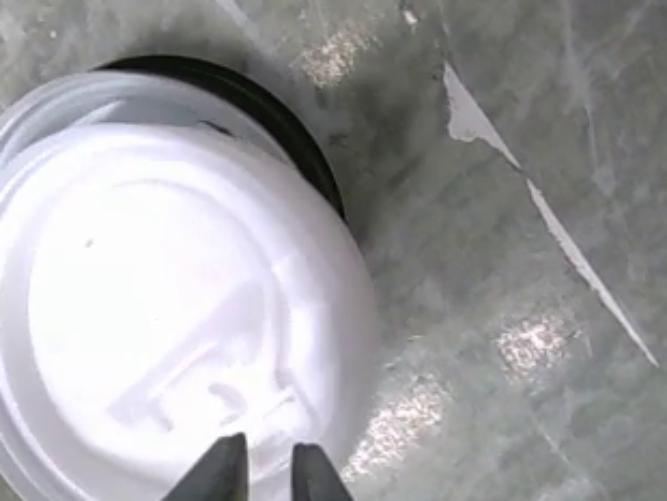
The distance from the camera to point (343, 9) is 21.8 cm.
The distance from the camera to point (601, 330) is 23.3 cm.
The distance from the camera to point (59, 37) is 22.7 cm.
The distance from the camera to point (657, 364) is 23.4 cm.
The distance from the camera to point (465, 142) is 22.4 cm.
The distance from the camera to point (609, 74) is 21.5 cm.
